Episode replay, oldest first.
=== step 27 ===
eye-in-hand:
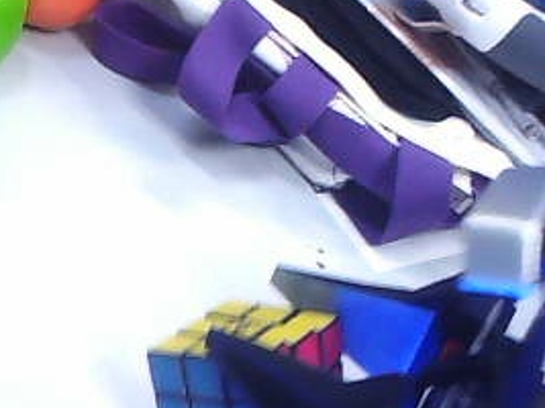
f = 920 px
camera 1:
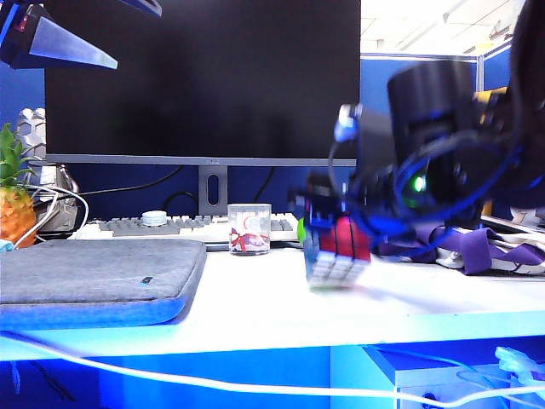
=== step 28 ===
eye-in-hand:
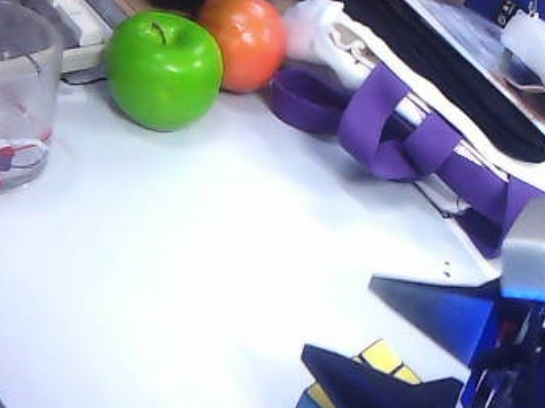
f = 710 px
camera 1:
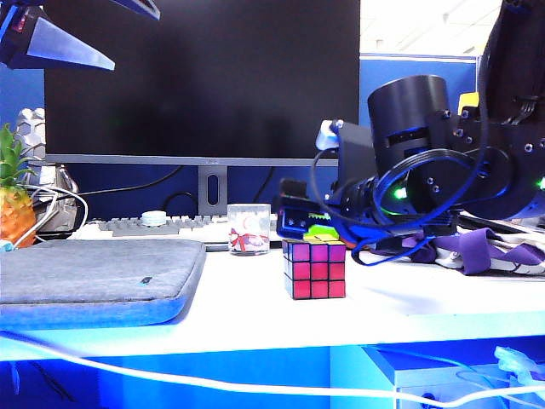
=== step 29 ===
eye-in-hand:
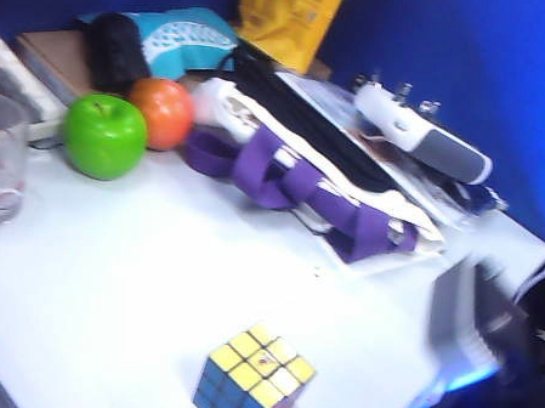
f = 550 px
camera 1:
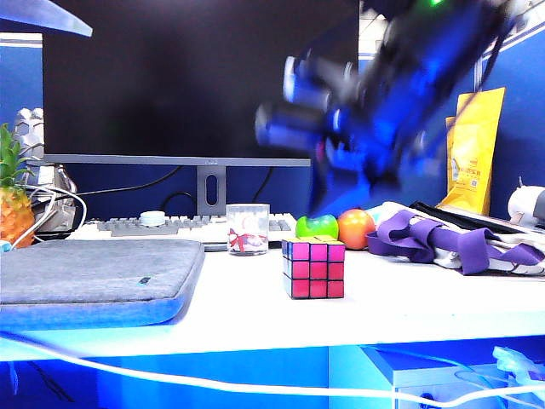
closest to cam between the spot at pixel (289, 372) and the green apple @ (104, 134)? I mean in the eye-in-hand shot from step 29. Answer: The spot at pixel (289, 372)
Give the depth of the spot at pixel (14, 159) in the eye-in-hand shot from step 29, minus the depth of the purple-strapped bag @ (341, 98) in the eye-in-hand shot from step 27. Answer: -11.2 cm
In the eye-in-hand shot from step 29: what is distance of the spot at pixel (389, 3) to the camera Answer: 79.6 cm
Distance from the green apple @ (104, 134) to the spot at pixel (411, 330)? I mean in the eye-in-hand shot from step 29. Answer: 34.9 cm
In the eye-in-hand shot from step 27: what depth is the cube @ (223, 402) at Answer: 36.1 cm
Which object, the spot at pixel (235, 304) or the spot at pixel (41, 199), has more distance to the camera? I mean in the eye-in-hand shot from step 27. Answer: The spot at pixel (41, 199)
